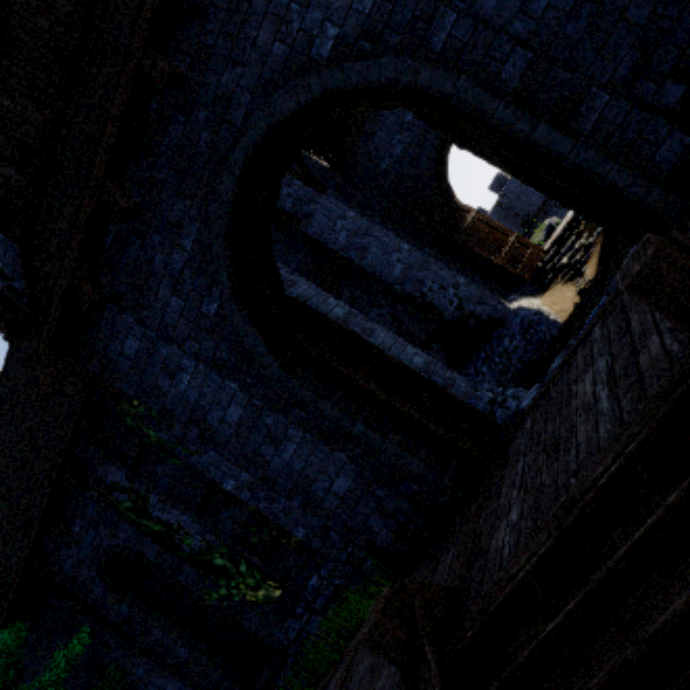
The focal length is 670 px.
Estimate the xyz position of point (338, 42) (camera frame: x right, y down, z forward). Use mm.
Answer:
(-66, -2790, 6135)

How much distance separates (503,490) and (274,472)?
2956 mm

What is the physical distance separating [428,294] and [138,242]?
878cm

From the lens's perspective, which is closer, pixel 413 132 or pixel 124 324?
pixel 124 324

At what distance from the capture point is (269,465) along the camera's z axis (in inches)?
308

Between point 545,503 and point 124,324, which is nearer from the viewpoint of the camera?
point 545,503

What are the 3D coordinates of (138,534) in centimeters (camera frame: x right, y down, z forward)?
(-410, 375, 1313)

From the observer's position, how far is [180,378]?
25.7 feet

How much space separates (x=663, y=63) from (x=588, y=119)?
26.4 inches

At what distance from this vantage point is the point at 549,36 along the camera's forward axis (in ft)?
18.3

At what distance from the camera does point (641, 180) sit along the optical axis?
5.50 meters

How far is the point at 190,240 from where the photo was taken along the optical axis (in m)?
7.26

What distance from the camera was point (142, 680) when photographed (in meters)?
14.1

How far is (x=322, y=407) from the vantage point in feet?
23.3

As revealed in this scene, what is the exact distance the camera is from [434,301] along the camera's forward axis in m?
15.2

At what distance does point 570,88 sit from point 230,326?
163 inches

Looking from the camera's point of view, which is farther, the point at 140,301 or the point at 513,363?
the point at 513,363

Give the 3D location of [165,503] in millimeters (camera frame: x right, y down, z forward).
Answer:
(-3360, 2953, 12382)

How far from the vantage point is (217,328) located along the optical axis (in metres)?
7.51

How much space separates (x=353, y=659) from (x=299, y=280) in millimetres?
5729

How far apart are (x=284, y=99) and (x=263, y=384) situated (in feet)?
10.1

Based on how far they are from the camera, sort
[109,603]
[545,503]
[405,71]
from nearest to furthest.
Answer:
[545,503] < [405,71] < [109,603]

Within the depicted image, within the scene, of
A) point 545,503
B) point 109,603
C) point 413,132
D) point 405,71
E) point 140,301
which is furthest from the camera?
point 413,132
